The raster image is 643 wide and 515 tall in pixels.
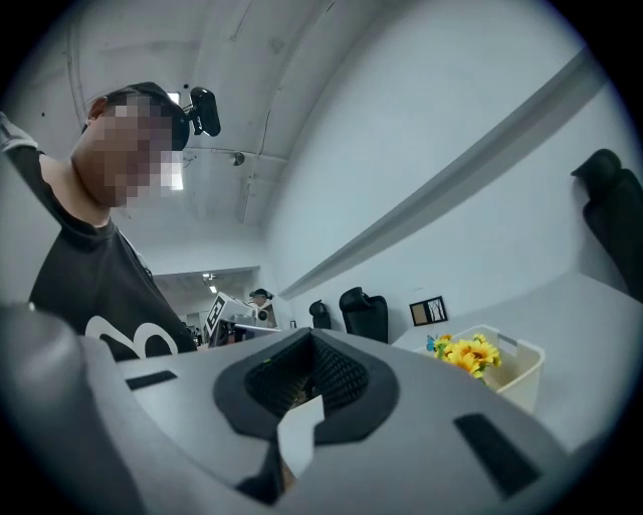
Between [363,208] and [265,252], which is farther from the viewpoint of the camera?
[265,252]

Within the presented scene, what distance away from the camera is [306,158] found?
149.8cm

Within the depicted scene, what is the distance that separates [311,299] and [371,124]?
6.207ft

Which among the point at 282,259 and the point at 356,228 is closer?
the point at 356,228

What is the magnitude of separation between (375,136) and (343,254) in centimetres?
96.8

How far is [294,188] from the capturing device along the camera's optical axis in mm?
1761

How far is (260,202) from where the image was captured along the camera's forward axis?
8.112ft

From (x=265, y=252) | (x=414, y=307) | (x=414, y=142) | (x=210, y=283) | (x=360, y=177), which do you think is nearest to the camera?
(x=414, y=142)

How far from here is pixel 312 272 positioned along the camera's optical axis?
165.1 cm

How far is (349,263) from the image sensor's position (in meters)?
1.346

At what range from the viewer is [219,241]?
8.035ft

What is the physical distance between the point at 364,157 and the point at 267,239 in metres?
2.220

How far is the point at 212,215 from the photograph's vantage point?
251.7cm

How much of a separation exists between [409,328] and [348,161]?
129.9 centimetres

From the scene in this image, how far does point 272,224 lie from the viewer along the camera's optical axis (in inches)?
96.39

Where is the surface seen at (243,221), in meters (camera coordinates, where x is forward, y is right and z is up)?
(2.775, -1.438, 0.685)

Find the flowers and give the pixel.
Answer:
(463,352)

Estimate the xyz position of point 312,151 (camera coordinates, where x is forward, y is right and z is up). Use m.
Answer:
(1.402, -0.042, 1.099)
